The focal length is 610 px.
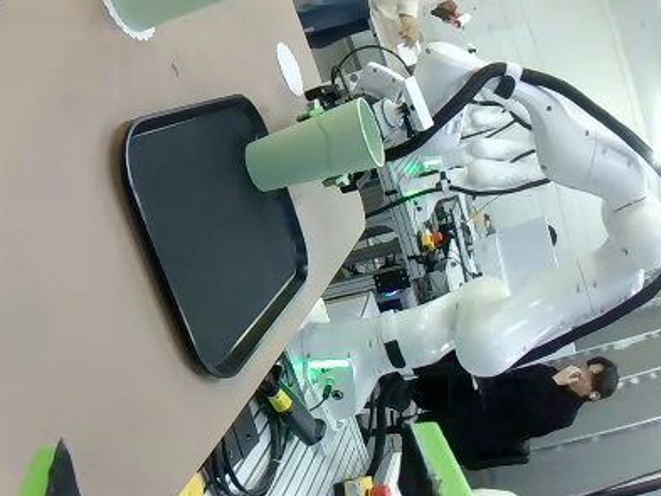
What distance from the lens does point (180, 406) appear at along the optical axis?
50.9 cm

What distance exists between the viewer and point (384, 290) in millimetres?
2659

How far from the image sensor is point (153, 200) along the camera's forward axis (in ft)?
1.771

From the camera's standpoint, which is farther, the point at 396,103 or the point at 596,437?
the point at 596,437

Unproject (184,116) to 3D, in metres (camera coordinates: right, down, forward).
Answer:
(-0.151, -0.137, 0.613)

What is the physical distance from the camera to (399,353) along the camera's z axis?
1.086m

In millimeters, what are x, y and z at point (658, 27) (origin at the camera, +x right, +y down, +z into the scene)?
(2437, -1560, 3810)

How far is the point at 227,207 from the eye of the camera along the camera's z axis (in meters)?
0.676

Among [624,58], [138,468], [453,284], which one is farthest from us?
[624,58]

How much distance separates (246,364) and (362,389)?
1.748 ft

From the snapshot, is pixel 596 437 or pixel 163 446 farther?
pixel 596 437

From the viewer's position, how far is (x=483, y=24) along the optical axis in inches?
189.75

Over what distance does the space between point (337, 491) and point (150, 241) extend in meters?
0.827

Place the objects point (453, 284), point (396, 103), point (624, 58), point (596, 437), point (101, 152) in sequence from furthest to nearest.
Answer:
point (624, 58) > point (596, 437) > point (453, 284) > point (396, 103) > point (101, 152)

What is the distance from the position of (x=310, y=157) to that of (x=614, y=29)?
4.741m

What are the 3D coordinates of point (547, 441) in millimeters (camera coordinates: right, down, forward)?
(1589, 1375, 4071)

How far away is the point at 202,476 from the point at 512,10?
15.913 ft

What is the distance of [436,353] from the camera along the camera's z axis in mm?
1078

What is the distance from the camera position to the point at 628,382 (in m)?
4.264

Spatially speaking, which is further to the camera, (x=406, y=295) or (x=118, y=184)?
(x=406, y=295)

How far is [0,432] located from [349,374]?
0.819 metres

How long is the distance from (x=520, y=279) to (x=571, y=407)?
85.2 centimetres

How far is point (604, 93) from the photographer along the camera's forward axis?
4.600 metres
